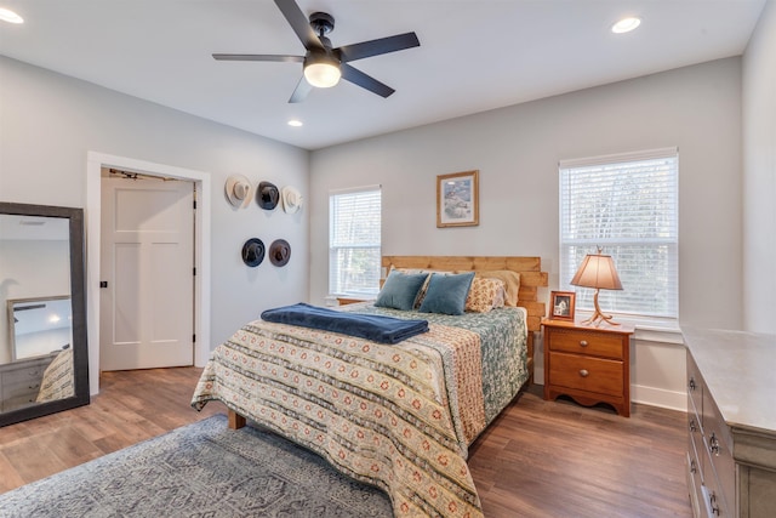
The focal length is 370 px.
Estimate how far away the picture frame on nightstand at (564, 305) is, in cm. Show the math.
Opposite edges: (562, 291), (562, 320)
Real span: about 25.6 cm
Span in the image = 320 - 291 = 29 px
Depth = focal length * real span / span in the image = 370 * 25.6 / 29 = 326.6 cm
